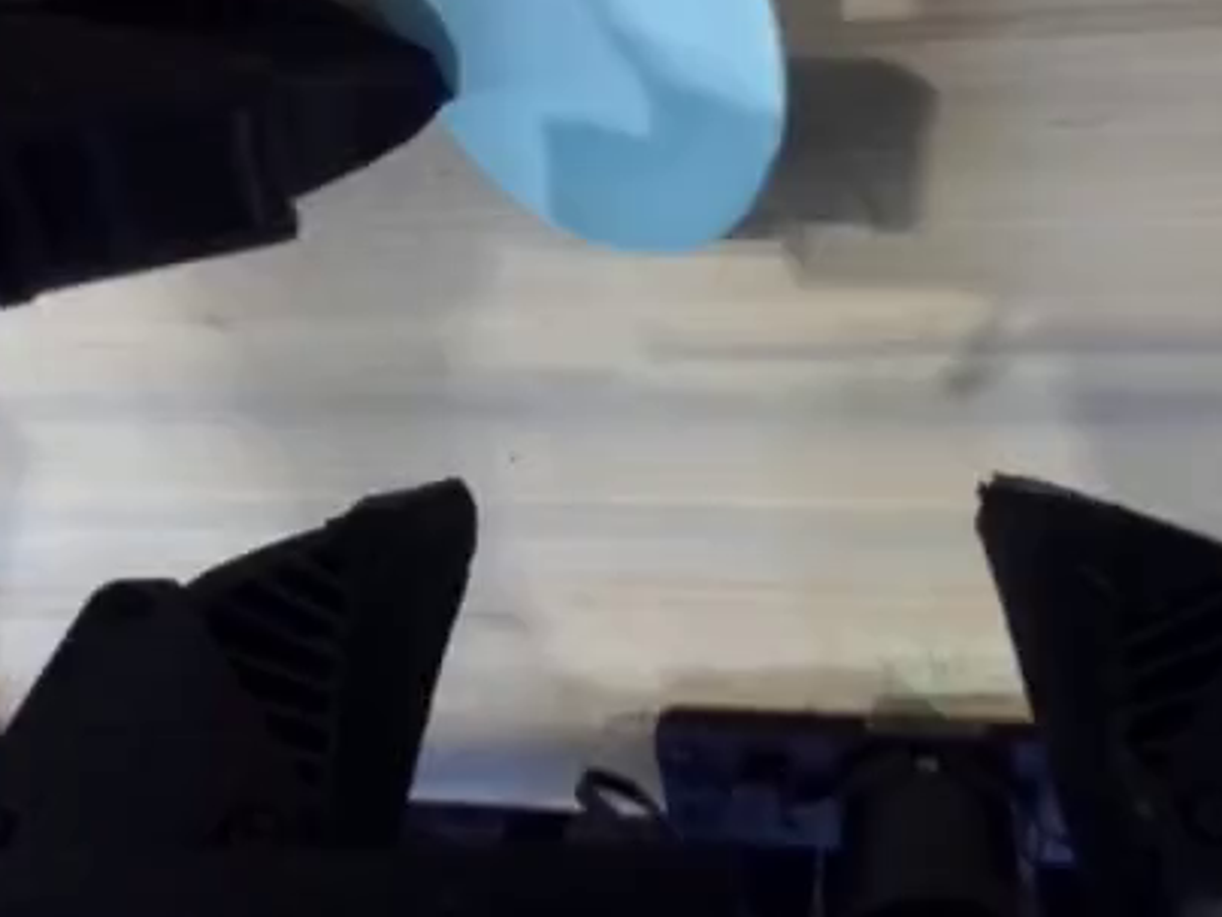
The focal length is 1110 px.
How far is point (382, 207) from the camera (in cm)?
30.7
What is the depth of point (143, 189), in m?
0.208
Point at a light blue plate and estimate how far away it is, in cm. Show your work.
Location: (582, 4)
Opposite edges: (449, 75), (784, 75)
Apparent size = 784 - 449 = 335 px
Physical size ≈ 8.4 cm
Depth = focal length × physical size / apparent size = 1110 × 8.4 / 335 = 27.8 cm
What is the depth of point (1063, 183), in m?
0.279
